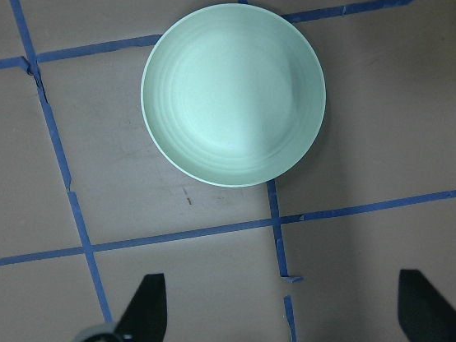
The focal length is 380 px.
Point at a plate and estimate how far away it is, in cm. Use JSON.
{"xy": [232, 94], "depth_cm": 43.2}
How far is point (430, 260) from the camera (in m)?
0.51
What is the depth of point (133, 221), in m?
0.48
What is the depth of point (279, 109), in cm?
43.7
